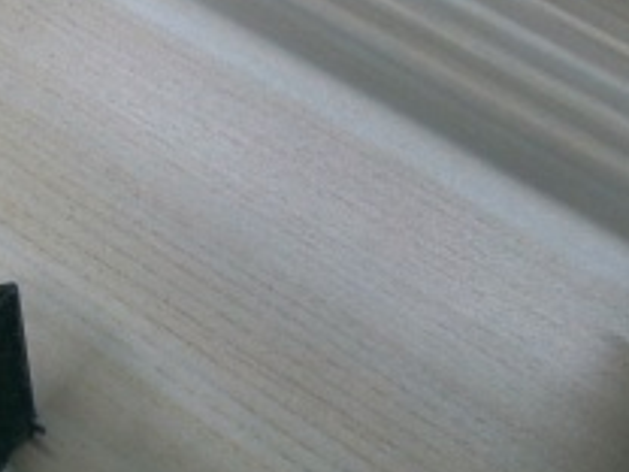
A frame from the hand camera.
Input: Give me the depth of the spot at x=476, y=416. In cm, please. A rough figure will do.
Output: 10 cm or so.
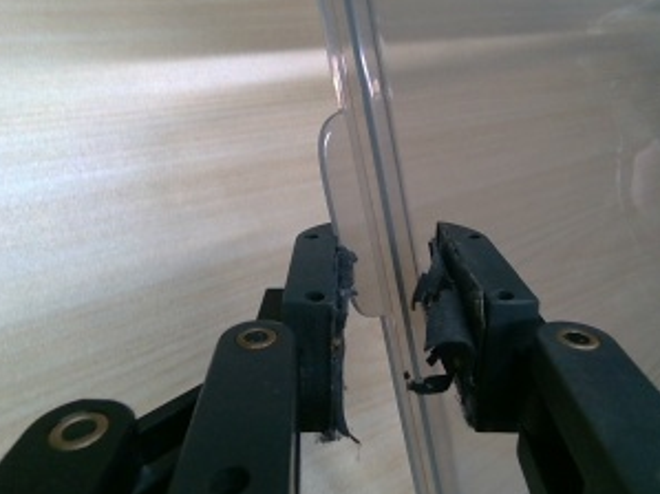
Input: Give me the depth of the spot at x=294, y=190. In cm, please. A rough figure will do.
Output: 16 cm or so.
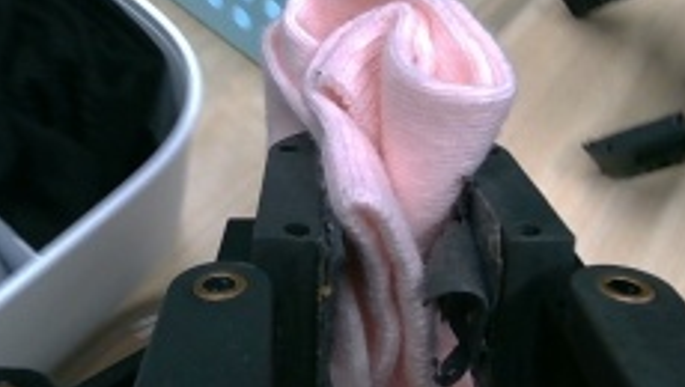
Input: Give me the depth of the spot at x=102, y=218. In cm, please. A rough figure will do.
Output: 14 cm or so.
